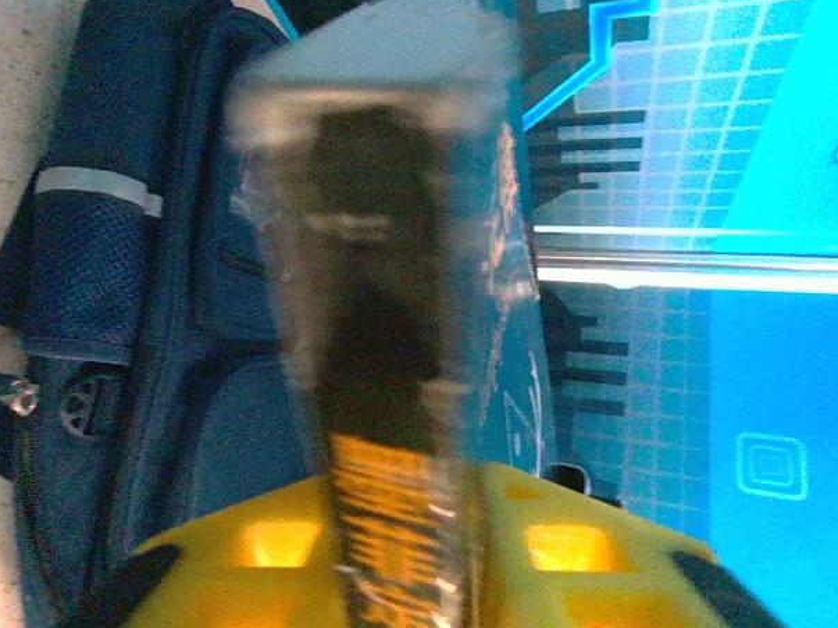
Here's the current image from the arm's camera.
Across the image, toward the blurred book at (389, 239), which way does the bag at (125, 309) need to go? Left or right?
right
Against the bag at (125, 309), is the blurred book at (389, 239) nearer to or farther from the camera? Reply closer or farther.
closer
